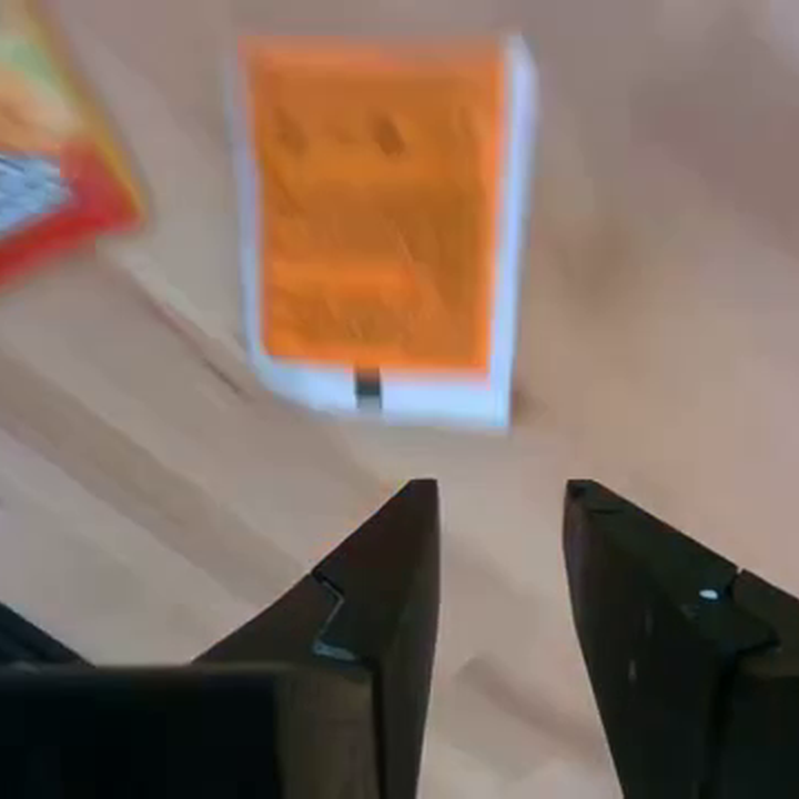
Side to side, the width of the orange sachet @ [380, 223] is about 6.7 centimeters.
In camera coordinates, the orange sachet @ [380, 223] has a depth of 15.9 centimeters.
